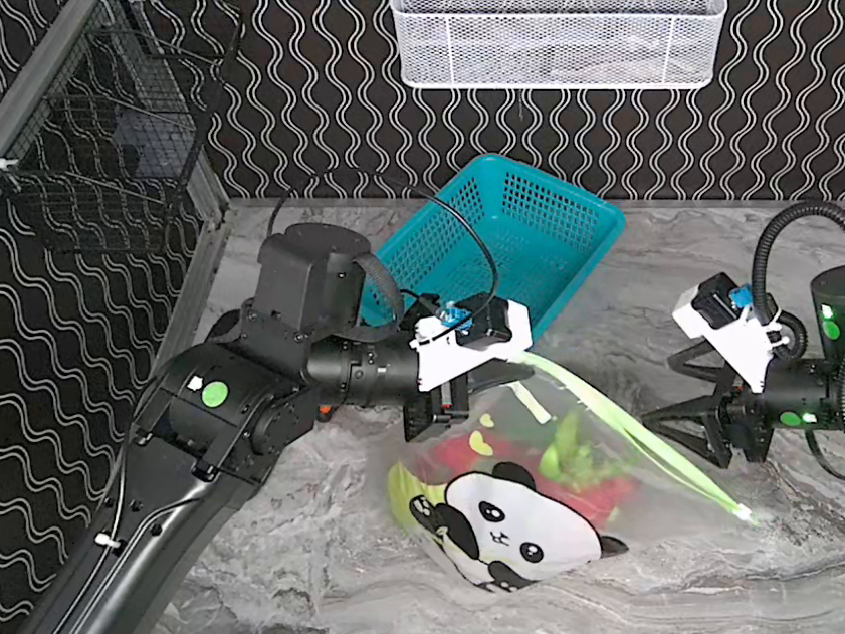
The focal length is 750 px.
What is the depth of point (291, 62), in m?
1.075
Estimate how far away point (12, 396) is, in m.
0.796
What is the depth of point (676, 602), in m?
0.845
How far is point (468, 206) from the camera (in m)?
1.155
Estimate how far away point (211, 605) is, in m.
0.845
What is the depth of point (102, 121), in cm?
96.6
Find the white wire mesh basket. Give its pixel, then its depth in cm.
(560, 24), 104.3 cm
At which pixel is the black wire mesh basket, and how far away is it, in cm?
(97, 138), 95.4 cm
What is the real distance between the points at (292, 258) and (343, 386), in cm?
10.5
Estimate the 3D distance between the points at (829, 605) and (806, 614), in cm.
3.1
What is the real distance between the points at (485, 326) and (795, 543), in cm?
59.9
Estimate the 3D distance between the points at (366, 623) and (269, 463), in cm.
44.9
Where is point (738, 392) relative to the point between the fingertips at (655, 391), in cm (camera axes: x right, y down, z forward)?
5.1, -1.2, -8.6
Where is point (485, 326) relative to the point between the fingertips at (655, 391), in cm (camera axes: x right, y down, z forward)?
-14.1, -7.0, -19.3
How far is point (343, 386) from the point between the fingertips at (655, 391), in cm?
28.9
